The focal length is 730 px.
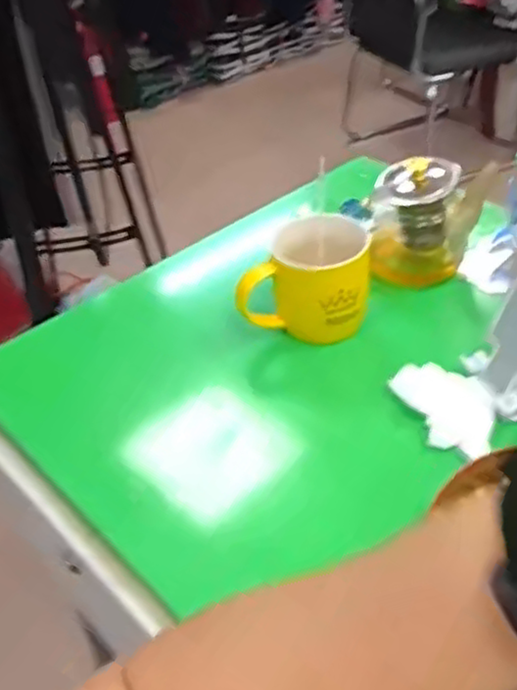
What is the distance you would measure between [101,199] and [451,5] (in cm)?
131.7

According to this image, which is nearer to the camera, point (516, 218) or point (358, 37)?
point (516, 218)

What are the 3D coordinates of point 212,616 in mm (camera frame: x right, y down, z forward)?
(-18, 109, 308)

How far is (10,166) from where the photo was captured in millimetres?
1542

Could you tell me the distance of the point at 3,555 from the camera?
5.477ft

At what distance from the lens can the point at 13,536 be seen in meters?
1.679

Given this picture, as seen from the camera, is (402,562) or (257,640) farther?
(257,640)

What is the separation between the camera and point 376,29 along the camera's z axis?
2.234 metres

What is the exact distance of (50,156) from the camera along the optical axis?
158.0cm

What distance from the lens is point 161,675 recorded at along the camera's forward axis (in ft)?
0.992

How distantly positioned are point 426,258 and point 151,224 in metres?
1.187

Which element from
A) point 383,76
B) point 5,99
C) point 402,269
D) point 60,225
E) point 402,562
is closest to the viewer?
point 402,562

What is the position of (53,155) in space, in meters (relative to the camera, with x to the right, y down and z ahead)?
(-0.444, -0.414, 1.586)

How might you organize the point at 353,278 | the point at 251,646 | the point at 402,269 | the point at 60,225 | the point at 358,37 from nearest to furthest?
the point at 251,646, the point at 353,278, the point at 402,269, the point at 60,225, the point at 358,37

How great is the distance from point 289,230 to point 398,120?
2.117 m

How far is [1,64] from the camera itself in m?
1.308

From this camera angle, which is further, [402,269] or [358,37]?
[358,37]

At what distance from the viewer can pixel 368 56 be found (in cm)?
234.7

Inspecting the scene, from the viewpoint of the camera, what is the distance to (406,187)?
27.43 inches

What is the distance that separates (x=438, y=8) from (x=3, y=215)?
4.781 ft

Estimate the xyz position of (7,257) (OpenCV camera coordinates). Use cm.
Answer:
(-56.6, -20.2, 168.0)

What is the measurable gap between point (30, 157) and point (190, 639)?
143.3 centimetres

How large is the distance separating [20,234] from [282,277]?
1215 mm
